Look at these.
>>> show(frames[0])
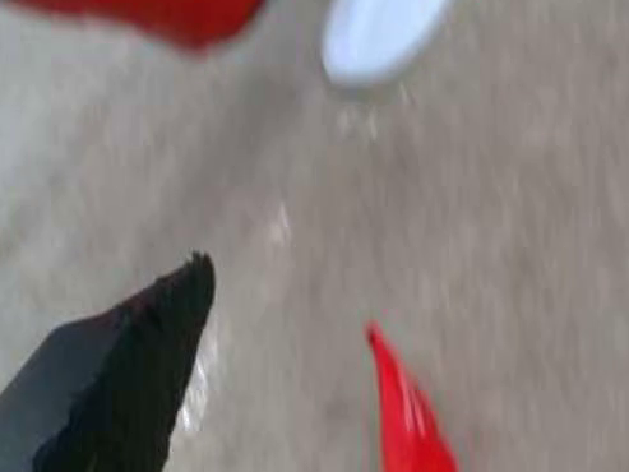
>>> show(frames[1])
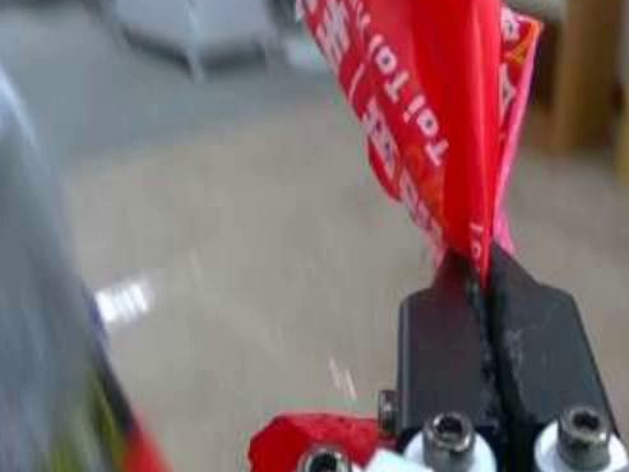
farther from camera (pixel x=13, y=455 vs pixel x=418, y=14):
pixel x=13, y=455
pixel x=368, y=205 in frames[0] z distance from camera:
40.1 cm
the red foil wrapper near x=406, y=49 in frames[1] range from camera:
12.0 cm
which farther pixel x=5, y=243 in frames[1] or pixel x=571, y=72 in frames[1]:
pixel x=571, y=72 in frames[1]
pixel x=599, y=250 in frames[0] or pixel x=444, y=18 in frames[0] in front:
pixel x=599, y=250 in frames[0]
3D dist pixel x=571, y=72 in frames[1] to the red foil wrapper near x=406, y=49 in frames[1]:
157.1 cm
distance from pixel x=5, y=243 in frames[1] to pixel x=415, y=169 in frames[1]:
16.6 cm
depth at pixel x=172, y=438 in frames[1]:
73.5 cm
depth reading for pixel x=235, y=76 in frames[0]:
55.9 cm
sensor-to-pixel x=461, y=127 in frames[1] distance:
11.8 cm
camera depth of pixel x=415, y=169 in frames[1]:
12.5 cm
